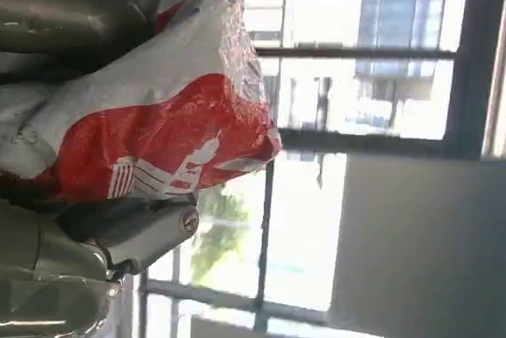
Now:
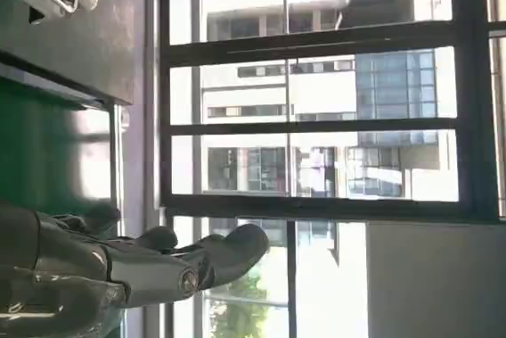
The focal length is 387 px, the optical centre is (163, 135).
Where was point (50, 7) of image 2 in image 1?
out of view
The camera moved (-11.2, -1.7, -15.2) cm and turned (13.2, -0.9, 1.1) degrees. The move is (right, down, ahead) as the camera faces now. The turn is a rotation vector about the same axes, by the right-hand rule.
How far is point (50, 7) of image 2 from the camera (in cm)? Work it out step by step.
Same point in image 1: out of view, so can't triangulate
Estimated depth ≈ 44.3 cm
